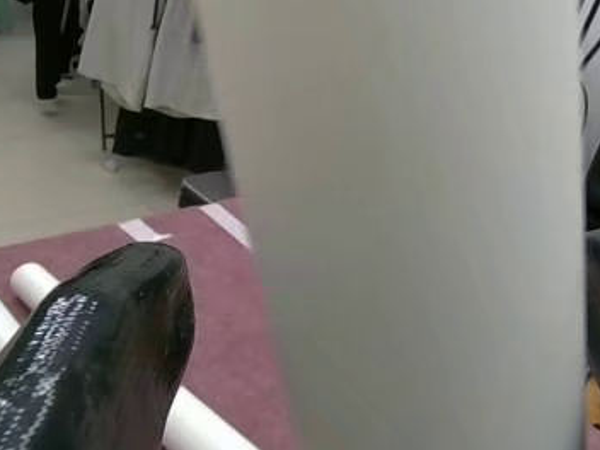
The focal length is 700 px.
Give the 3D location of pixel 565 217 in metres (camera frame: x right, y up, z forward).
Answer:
(0.029, 0.001, 0.074)

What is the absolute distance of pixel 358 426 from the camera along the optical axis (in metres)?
0.08

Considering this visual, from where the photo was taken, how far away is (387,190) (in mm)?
70

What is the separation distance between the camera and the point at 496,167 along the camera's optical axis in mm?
70

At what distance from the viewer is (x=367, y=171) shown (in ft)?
0.23

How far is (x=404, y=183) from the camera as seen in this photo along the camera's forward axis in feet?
0.23

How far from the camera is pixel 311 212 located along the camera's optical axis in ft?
0.24

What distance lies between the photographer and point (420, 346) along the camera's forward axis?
7.1 cm

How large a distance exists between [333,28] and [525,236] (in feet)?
0.10

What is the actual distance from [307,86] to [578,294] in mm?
38

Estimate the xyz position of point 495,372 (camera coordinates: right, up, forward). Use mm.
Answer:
(20, -15, 72)

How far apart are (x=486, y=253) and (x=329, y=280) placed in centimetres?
1.7

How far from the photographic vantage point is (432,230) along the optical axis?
70mm

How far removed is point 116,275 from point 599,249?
0.06 metres

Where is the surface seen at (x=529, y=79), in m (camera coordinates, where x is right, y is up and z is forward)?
(0.023, 0.015, 0.069)

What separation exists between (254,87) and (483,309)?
33mm

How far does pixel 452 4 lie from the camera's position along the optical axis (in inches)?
2.46

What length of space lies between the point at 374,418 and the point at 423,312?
0.01m
